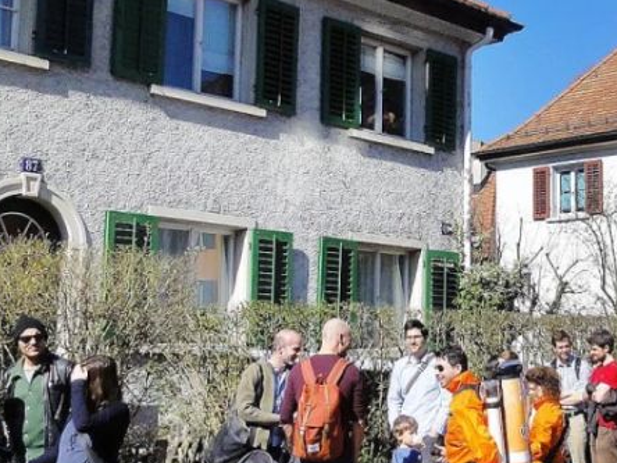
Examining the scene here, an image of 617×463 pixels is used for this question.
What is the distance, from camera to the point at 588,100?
3088cm

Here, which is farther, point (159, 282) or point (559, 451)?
point (159, 282)

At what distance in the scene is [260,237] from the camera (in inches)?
565

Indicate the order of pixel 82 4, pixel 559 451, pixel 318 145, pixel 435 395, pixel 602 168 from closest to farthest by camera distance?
pixel 559 451 < pixel 435 395 < pixel 82 4 < pixel 318 145 < pixel 602 168

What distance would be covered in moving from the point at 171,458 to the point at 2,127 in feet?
14.9

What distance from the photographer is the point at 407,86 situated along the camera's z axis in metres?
16.9

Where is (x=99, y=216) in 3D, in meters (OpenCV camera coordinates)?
(-2.33, -0.17, 13.03)

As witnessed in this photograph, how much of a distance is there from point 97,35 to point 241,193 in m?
2.64

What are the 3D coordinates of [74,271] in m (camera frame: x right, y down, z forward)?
(-1.91, 0.33, 9.58)

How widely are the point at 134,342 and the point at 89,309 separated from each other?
18.3 inches

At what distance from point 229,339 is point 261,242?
14.3 ft

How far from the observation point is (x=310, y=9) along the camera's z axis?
50.6 feet

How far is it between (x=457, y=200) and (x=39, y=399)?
10613mm

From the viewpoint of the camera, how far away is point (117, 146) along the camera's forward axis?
43.4 ft

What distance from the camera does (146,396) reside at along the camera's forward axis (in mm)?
9910

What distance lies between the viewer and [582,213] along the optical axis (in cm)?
2893

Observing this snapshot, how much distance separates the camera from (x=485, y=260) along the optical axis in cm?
1820

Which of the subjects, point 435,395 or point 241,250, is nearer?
point 435,395

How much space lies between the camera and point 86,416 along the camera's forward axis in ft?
22.7

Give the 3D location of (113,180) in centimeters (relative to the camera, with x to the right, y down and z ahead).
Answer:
(-220, -59, 1317)

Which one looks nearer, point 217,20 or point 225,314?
point 225,314

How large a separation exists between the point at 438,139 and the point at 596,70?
55.5 feet

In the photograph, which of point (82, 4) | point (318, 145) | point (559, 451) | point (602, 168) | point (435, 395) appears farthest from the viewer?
point (602, 168)
